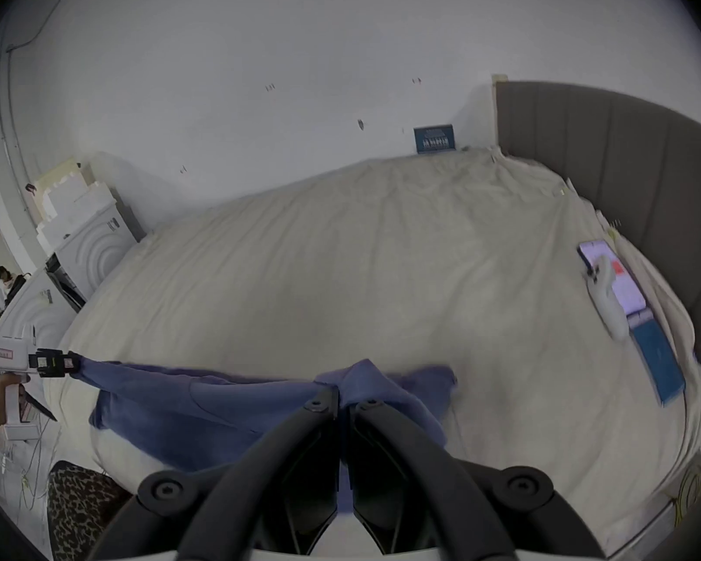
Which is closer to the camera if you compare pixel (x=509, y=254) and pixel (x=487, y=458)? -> pixel (x=487, y=458)
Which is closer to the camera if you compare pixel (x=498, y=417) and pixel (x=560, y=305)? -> pixel (x=498, y=417)
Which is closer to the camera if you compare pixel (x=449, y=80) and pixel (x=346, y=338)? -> pixel (x=346, y=338)
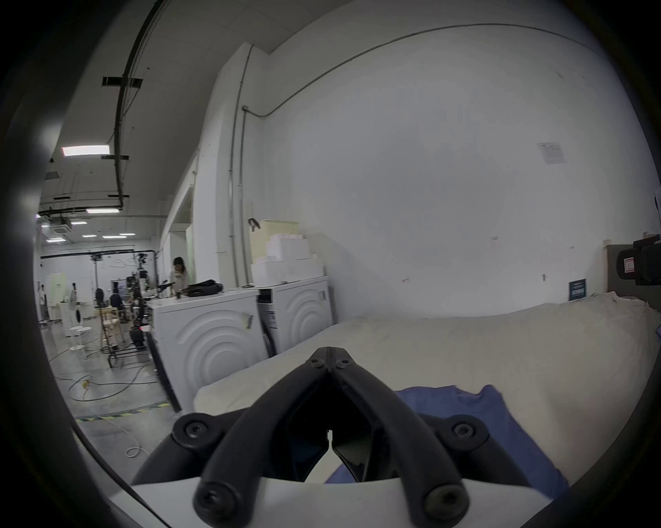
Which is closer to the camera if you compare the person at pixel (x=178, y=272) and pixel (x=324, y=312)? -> pixel (x=324, y=312)
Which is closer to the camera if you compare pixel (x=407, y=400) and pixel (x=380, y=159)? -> pixel (x=407, y=400)
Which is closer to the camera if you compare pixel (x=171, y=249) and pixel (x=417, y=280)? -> pixel (x=417, y=280)
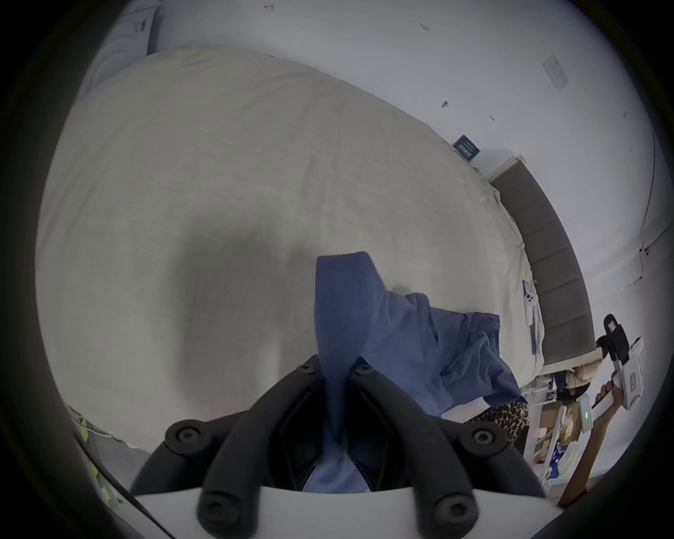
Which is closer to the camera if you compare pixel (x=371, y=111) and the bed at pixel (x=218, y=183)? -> bed at pixel (x=218, y=183)
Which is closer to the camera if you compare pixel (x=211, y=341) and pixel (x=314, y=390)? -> pixel (x=314, y=390)
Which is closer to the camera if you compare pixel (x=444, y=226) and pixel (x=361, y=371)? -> pixel (x=361, y=371)
